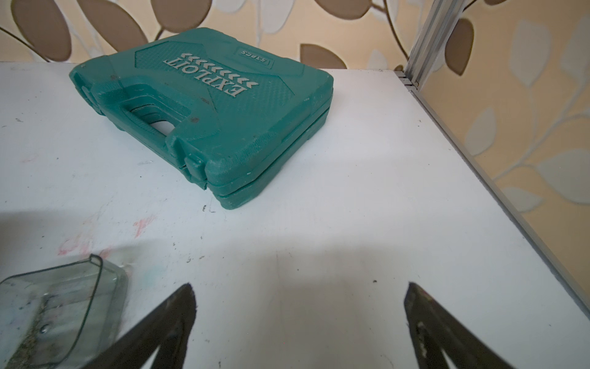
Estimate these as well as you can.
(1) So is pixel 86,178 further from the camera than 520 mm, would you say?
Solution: no
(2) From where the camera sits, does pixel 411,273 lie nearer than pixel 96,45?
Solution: yes
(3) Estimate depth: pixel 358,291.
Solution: 163 mm
